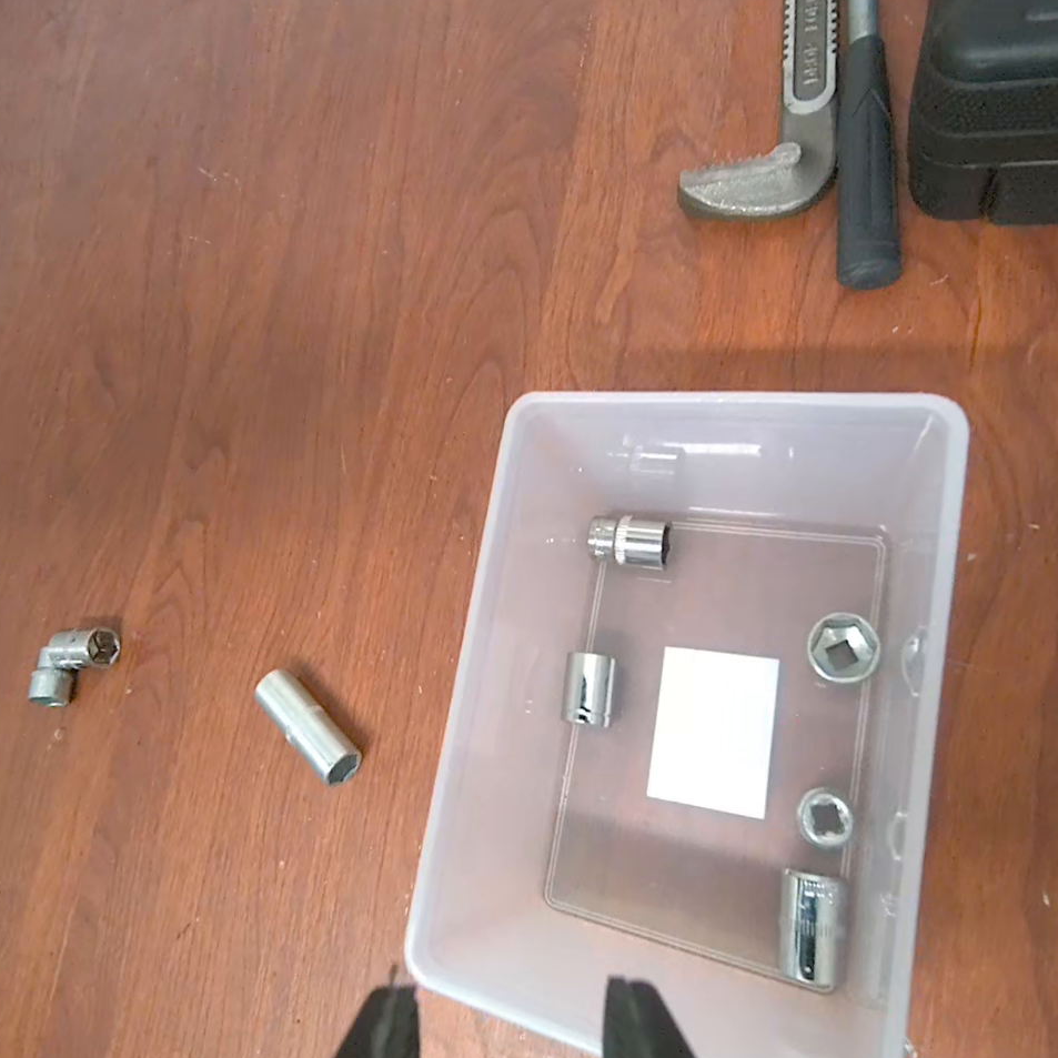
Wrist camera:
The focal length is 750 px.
> How wide should I open the fingers to get around the white square? Give it in centimetres.
3.6 centimetres
> Work out which of the storage box and the long socket is closer to the camera.
the storage box
> From the camera, how far is the white square? Give it in centimetres.
23.4 centimetres
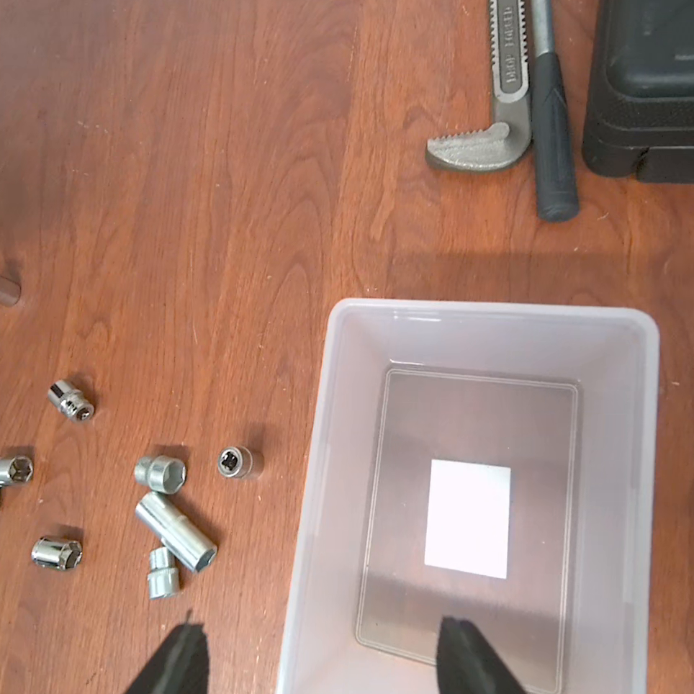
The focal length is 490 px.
> Work out which of the white square and the longest socket is closer to the camera.
the white square
> From the camera, how far is the black grip? Give it in centimetres.
24.0 centimetres
